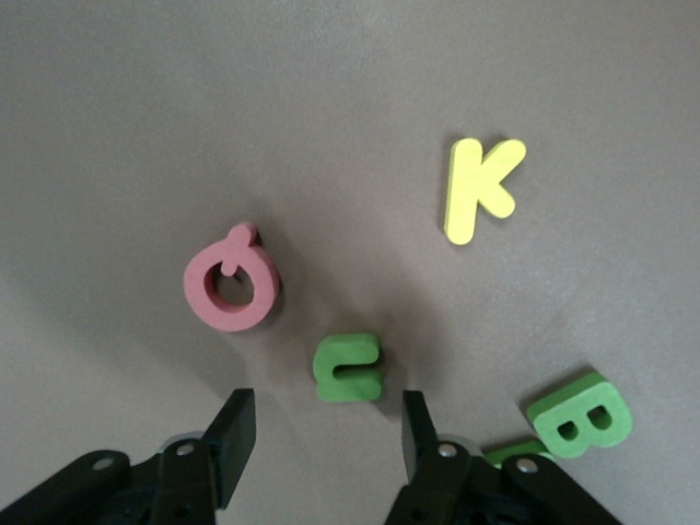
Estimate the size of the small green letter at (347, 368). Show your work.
True span: about 2.5 cm
Opposite edges: (347, 334), (347, 401)
Apparent span = 401 - 334 = 67 px
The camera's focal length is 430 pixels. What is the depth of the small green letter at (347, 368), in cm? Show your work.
Distance from the camera = focal length * true span / apparent span = 430 * 2.5 / 67 = 16.0 cm
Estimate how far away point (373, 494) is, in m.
0.171
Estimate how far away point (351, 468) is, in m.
0.169
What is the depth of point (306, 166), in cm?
14.5
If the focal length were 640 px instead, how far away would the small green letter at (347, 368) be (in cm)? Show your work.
Distance from the camera = focal length * true span / apparent span = 640 * 2.5 / 67 = 23.9 cm
